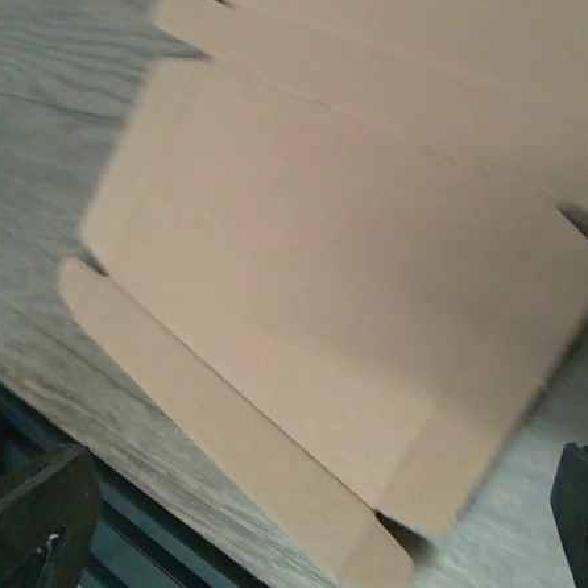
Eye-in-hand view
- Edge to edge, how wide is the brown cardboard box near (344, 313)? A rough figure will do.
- 167 mm.
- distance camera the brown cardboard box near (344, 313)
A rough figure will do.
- 215 mm.
